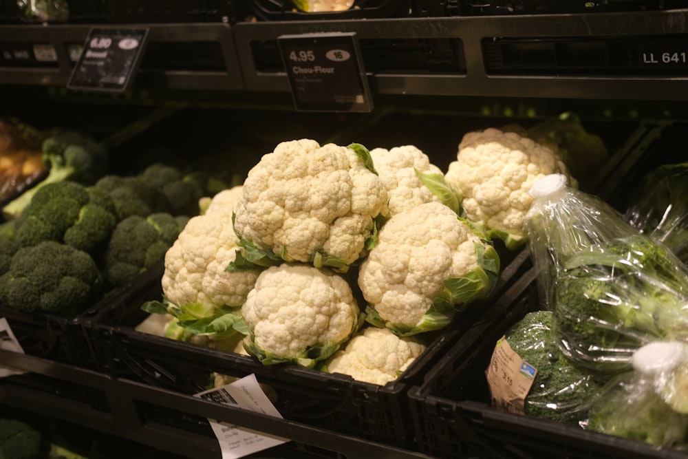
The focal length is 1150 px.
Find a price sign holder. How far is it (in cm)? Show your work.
Pixel: (325, 72)
Edges: (281, 35), (371, 110)
Size in the image = √((371 - 281)² + (110 - 35)²) = 117 px
True size ≈ 13.7 cm
Distance from the camera = focal length · true size / size in the image = 1150 · 13.7 / 117 = 134.7 cm
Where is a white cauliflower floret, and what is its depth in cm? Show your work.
Pixel: (310, 202)
Edges: (237, 206), (386, 198)
Size in the image = √((386 - 237)² + (206 - 198)²) = 149 px
True size ≈ 16.2 cm
Distance from the camera = focal length · true size / size in the image = 1150 · 16.2 / 149 = 125.0 cm
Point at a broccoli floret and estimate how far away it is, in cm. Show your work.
Pixel: (552, 371)
Edges: (525, 316), (576, 422)
Size in the image = √((576 - 525)² + (422 - 316)²) = 118 px
True size ≈ 11.8 cm
Distance from the camera = focal length · true size / size in the image = 1150 · 11.8 / 118 = 115.0 cm
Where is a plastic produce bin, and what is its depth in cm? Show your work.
Pixel: (283, 382)
Edges: (94, 354), (421, 378)
Size in the image = √((421 - 94)² + (378 - 354)²) = 328 px
True size ≈ 36.0 cm
Distance from the camera = focal length · true size / size in the image = 1150 · 36.0 / 328 = 126.2 cm
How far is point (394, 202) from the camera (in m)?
1.320
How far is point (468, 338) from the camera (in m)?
1.220
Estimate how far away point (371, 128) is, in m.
1.718
